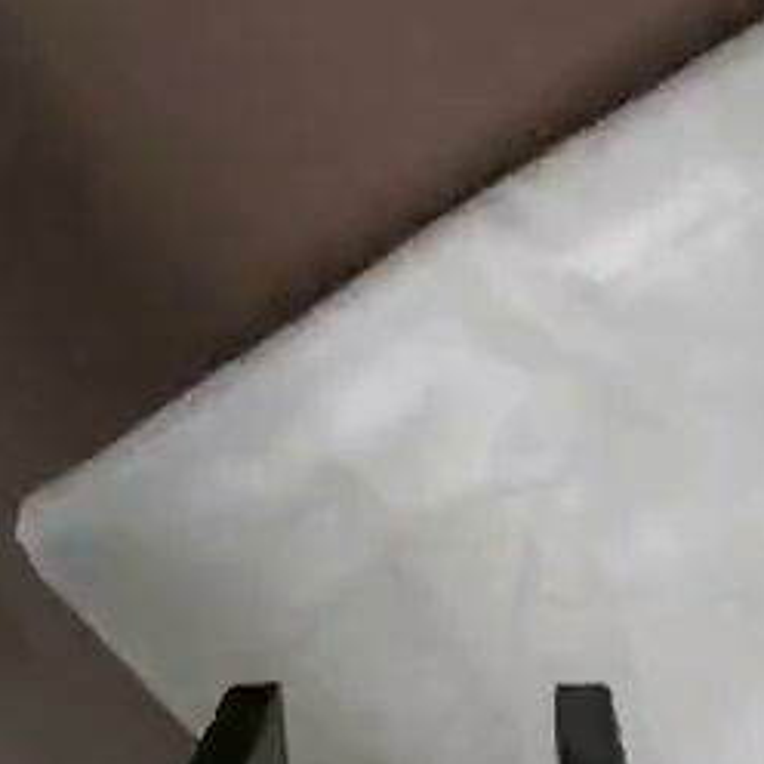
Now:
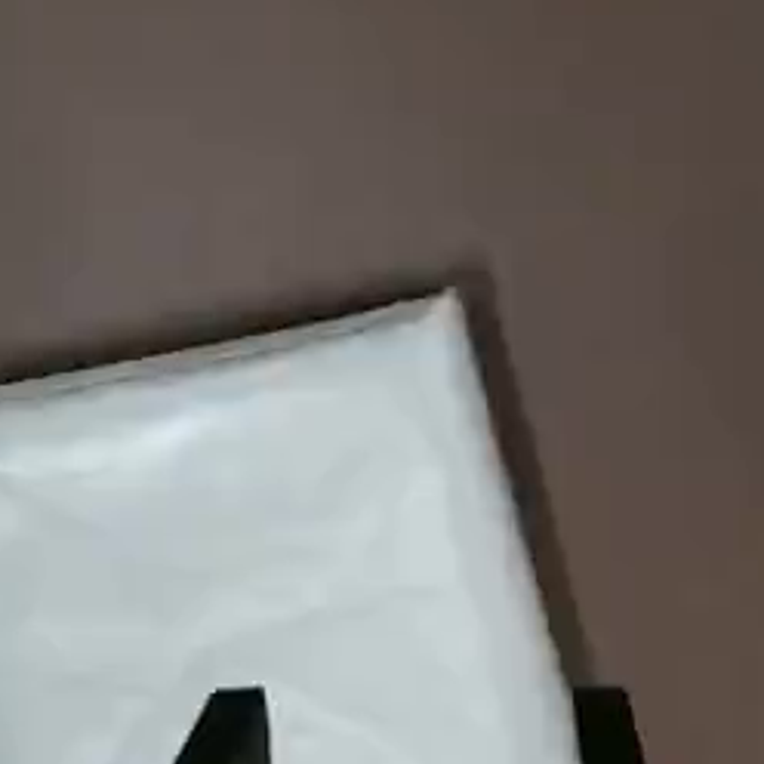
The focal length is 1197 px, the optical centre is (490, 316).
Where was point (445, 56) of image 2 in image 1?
out of view
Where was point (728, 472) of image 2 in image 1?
out of view
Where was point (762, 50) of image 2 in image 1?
out of view
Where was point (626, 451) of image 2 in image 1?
out of view
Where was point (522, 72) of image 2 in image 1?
out of view
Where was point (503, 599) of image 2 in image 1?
out of view
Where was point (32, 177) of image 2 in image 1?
out of view
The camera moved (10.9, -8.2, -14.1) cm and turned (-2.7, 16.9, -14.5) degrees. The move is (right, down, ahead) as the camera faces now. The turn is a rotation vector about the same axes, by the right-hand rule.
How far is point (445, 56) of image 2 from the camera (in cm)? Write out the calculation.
Match in image 1: out of view, so can't triangulate
Estimated depth ≈ 34.8 cm
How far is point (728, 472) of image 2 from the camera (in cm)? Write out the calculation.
Match in image 1: out of view, so can't triangulate
Estimated depth ≈ 38.0 cm
